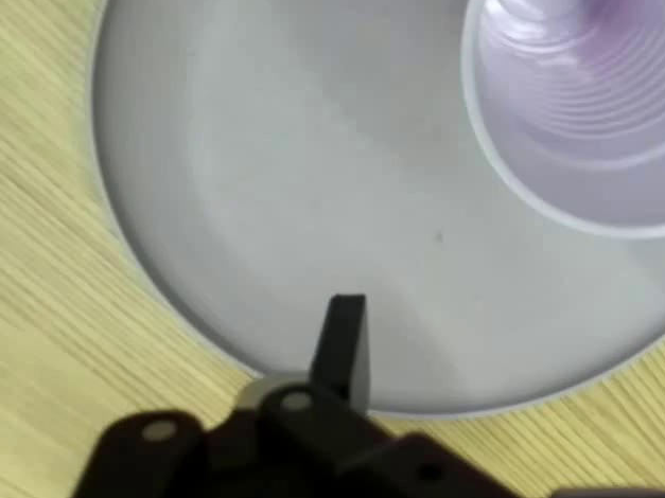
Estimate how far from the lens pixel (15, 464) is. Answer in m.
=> I'd say 0.402 metres.
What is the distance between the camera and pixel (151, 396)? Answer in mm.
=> Close to 378 millimetres.
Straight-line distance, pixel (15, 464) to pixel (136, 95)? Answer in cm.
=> The distance is about 21.0 centimetres.
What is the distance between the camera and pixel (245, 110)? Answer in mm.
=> I'd estimate 299 millimetres.
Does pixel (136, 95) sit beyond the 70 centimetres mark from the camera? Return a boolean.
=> false
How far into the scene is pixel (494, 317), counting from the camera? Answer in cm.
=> Pixel (494, 317) sits about 34.1 centimetres away.
